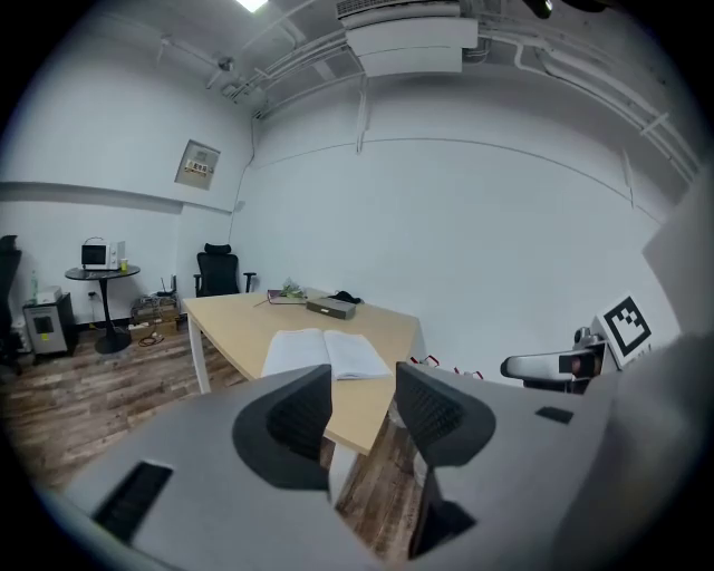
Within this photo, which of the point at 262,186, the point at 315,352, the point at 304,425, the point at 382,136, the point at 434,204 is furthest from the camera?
the point at 262,186

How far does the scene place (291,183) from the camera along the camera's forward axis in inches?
61.06

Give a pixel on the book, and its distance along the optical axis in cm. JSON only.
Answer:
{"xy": [327, 352], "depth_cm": 50.9}

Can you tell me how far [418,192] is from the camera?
1085 mm

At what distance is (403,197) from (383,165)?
0.344 metres

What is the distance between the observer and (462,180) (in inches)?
37.76

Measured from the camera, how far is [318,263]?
1446 millimetres

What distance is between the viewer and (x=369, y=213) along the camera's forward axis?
1.238 metres

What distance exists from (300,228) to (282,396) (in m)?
1.650

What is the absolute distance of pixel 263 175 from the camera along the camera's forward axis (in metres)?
1.741

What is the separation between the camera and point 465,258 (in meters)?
0.989

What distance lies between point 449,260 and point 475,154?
0.837 m

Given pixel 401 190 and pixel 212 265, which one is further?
pixel 212 265

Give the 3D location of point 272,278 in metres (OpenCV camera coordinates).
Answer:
(-0.943, -0.065, 1.691)

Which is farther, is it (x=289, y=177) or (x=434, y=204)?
(x=289, y=177)

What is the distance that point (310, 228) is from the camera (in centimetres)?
146.7

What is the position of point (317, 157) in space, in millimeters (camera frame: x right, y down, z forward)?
(-428, -1261, 1417)

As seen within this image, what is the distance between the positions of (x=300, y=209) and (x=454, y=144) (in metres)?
1.439
